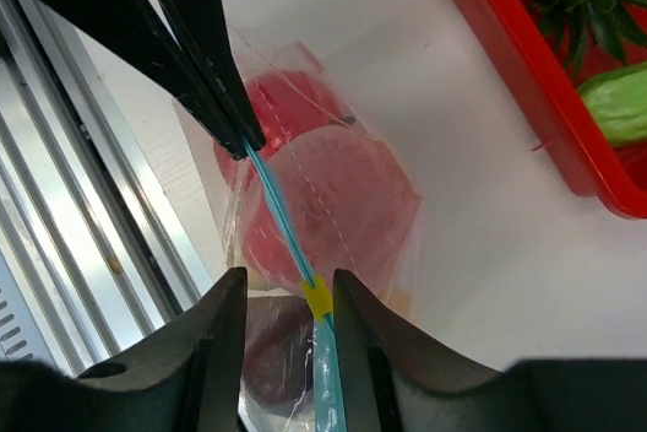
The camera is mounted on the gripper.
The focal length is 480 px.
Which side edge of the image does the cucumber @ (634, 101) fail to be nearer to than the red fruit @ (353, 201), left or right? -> Left
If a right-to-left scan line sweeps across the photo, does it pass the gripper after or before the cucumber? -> After
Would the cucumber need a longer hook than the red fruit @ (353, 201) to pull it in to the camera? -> Yes
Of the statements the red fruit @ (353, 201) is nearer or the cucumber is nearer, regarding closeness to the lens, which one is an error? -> The cucumber is nearer
